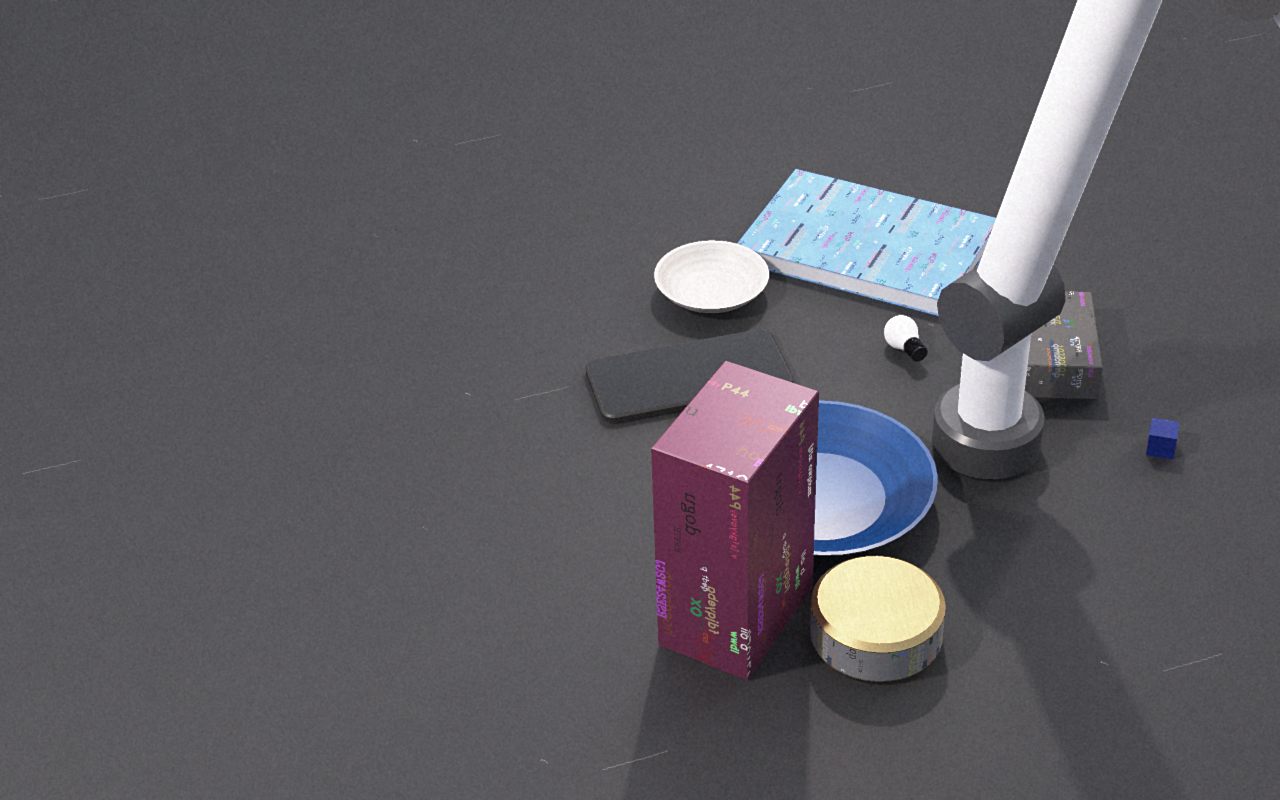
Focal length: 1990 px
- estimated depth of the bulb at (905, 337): 5 ft
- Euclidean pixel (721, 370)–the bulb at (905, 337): 1 ft
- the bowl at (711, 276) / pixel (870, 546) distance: 1 ft
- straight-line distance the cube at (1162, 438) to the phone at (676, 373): 1 ft
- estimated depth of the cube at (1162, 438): 5 ft
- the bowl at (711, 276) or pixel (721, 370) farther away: The bowl at (711, 276)
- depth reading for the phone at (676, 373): 5 ft
